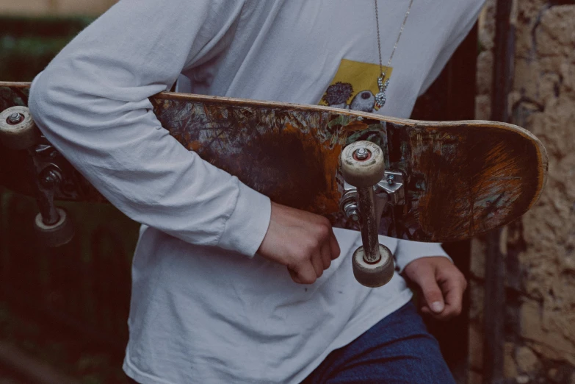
Length of the skateboard truck @ <369, 209>? (in cm) Roughly is fine.
=> Around 19 centimeters, longest side.
So how far away from us is the skateboard truck @ <369, 209> in this picture? (in cm) Roughly is fine.
=> It's roughly 118 centimeters from the lens.
Work out how far the skateboard wheel @ <363, 164> is from the camera's viewpoint. (in cm) Roughly is fine.
=> 110 centimeters.
